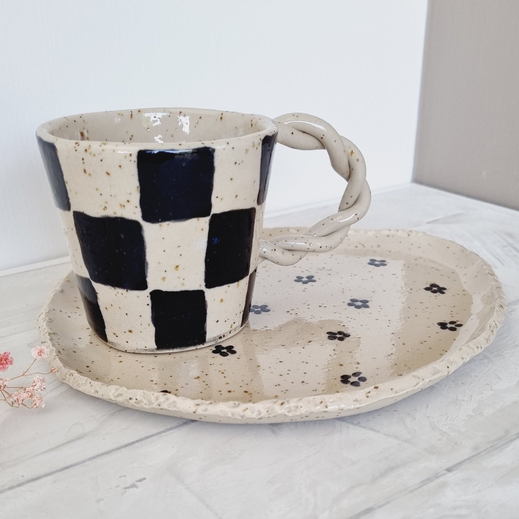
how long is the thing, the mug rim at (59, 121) Approx. 9.5 centimeters
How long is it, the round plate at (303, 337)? Approx. 18.6 centimeters
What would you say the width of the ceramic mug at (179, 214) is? Approx. 12.0 centimeters
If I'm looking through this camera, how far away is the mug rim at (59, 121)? Approx. 38.8 centimeters
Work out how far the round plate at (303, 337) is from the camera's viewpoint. Approx. 39.3 centimeters
